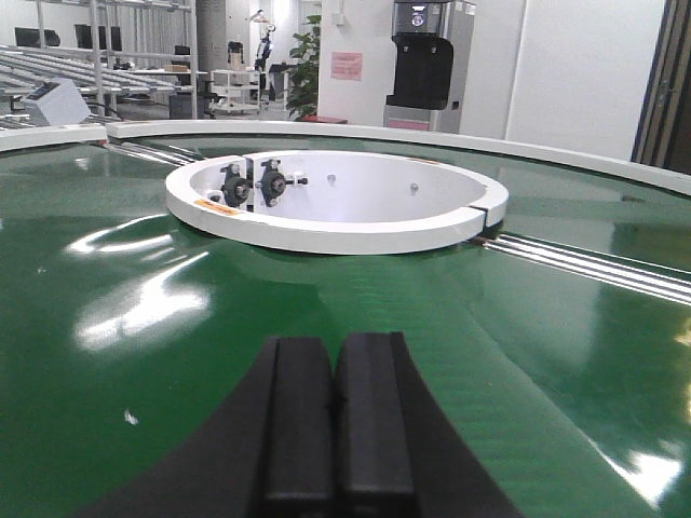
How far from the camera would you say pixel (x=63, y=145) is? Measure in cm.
Somewhere near 128 cm.
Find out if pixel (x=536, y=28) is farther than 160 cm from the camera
Yes
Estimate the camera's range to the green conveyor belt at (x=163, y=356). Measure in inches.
Estimated at 17 in.
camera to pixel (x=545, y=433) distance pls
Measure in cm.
I'd estimate 38 cm.
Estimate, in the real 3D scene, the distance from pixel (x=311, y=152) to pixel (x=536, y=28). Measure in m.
Roughly 2.72 m.
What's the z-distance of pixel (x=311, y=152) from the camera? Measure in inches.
The depth is 48 in.
